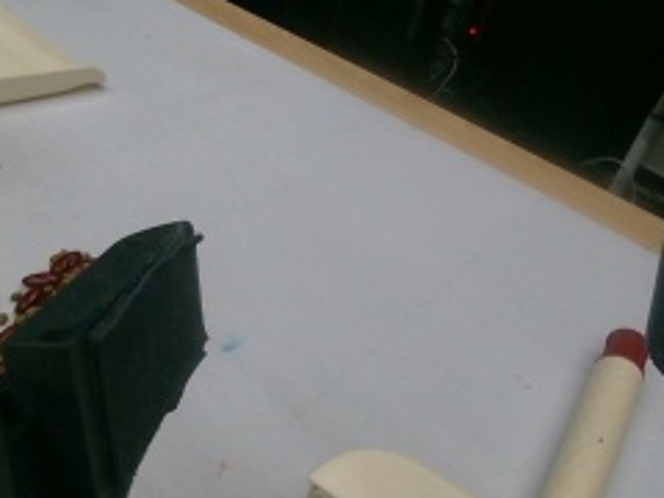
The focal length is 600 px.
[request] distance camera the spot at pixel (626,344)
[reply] 11 inches
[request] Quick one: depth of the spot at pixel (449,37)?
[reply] 76 inches
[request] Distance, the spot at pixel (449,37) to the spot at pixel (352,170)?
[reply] 67 inches
